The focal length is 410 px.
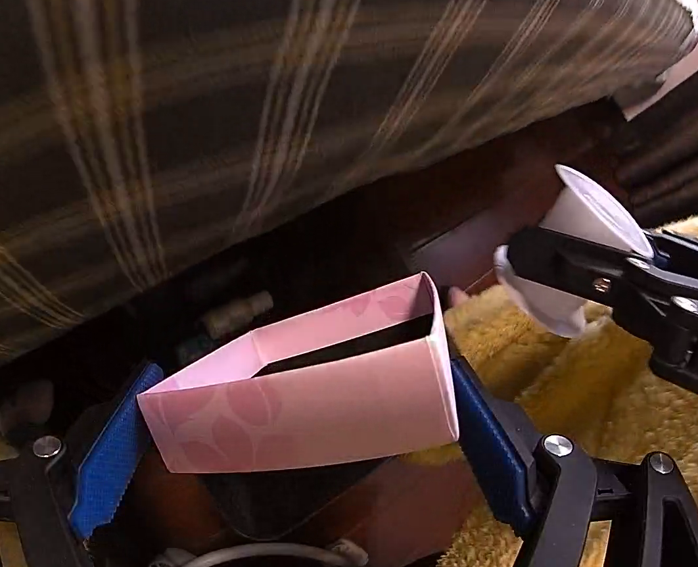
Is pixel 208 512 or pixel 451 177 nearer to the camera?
pixel 208 512

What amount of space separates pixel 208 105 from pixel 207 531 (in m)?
0.426

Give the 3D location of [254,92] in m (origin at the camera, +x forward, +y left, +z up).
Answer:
(0.070, 0.018, 0.037)

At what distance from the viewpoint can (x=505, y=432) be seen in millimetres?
78

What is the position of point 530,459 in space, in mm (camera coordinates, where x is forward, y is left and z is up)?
(71, -37, -36)

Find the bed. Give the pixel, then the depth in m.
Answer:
(173, 50), 0.050 m

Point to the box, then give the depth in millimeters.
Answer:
(304,412), 84 millimeters

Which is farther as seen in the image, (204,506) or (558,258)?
(204,506)

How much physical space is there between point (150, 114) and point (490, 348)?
334 mm

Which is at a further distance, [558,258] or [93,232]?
[558,258]

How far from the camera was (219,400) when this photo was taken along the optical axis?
86mm

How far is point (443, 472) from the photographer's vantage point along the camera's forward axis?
1.595 ft

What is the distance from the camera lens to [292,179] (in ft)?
0.382

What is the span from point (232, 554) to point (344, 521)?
5.73 inches

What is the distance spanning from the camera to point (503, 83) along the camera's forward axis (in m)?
0.132

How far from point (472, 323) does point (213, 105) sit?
33.1 centimetres

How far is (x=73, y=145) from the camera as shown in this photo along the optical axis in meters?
0.054

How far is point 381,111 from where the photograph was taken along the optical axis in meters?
0.104

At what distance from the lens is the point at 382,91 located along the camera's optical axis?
94mm
